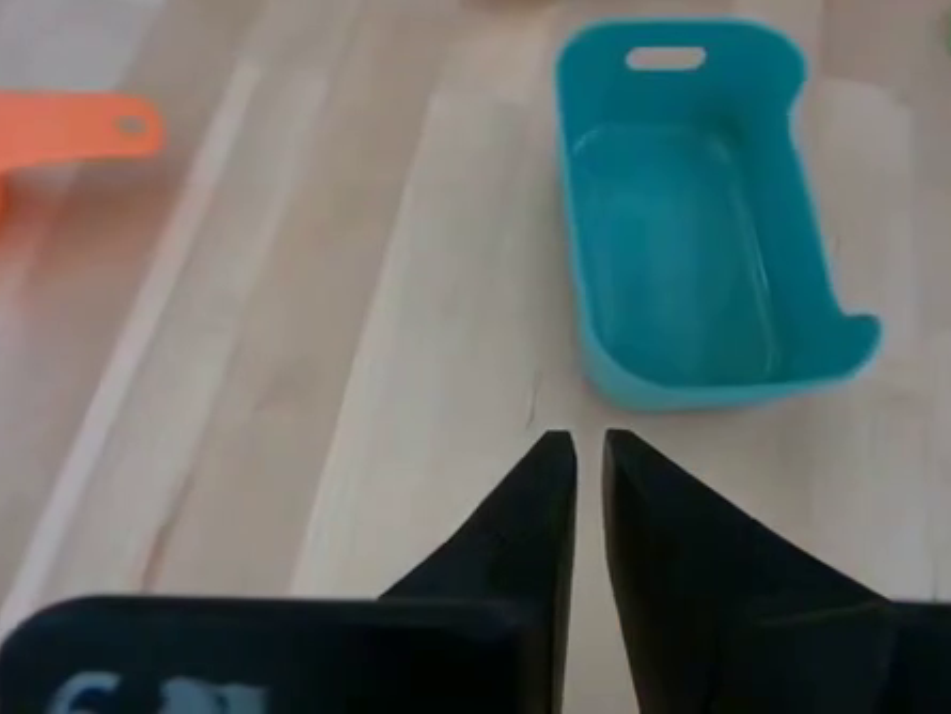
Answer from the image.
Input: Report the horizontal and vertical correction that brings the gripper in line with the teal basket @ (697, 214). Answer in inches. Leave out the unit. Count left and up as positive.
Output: (-2.8, 0.0)
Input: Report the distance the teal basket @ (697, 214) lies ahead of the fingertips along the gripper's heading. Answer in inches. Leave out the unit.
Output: 8.6
